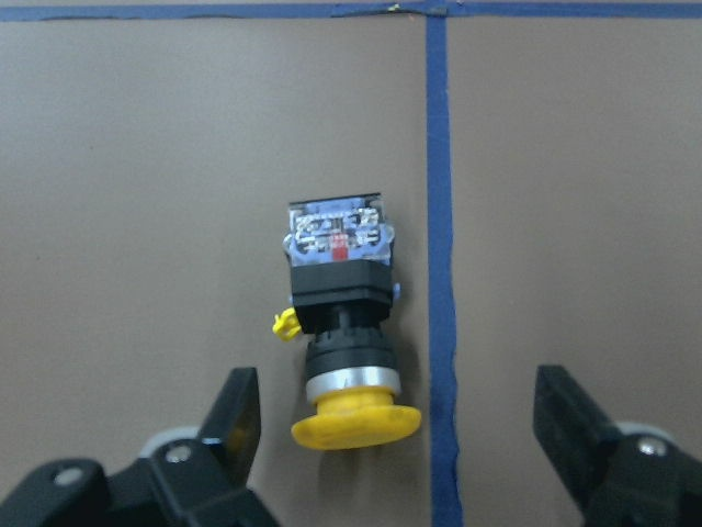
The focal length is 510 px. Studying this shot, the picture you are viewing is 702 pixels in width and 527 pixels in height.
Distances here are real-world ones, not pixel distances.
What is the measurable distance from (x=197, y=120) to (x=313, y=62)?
2.32 inches

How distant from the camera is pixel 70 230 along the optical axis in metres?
0.206

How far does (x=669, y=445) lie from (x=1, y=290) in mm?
222

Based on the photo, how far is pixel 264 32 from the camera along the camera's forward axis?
0.245 metres

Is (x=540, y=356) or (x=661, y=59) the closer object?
(x=540, y=356)

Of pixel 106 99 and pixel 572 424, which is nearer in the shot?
pixel 572 424

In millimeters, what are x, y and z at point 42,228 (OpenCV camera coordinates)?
(-128, -14, 206)

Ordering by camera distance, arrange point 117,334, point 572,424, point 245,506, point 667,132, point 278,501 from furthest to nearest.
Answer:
point 667,132
point 117,334
point 278,501
point 572,424
point 245,506

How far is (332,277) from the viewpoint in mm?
161

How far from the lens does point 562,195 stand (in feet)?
0.667

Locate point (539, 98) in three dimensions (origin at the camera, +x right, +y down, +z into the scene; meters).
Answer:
(0.078, -0.071, 0.223)

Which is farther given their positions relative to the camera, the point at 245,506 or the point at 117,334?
the point at 117,334

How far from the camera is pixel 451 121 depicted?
22.0cm

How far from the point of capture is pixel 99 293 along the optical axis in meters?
0.194

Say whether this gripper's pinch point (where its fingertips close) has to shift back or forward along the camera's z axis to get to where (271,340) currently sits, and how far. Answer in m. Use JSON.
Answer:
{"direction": "forward", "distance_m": 0.025}

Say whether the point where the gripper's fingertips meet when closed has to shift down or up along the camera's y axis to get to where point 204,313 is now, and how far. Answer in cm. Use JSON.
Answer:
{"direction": "up", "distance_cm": 2.0}

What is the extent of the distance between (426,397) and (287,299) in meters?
0.061

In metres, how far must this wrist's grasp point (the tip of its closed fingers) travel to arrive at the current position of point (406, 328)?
0.030

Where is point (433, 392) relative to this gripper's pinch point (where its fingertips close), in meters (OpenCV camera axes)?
(0.014, 0.006, 0.016)

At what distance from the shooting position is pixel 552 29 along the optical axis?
0.239 metres

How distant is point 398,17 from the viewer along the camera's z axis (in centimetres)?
24.6

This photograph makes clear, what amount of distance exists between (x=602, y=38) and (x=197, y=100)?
187 mm

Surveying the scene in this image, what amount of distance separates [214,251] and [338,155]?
0.064m

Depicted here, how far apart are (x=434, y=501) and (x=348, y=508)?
27 mm

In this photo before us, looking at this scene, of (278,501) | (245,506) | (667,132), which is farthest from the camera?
(667,132)

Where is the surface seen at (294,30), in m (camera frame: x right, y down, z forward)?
(-0.031, -0.111, 0.245)

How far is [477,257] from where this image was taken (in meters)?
0.194
